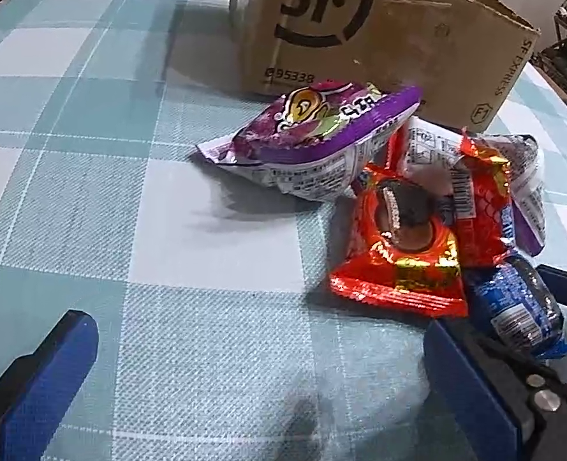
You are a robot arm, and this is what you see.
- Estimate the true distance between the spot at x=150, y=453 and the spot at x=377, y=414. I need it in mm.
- 93 millimeters
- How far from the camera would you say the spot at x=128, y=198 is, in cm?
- 18.4 centimeters
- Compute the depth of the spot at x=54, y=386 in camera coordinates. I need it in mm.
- 79 millimeters
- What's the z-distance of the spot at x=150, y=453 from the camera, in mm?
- 122 millimeters
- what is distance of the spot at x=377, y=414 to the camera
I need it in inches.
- 6.0 inches
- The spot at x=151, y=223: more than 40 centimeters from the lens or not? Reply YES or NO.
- NO
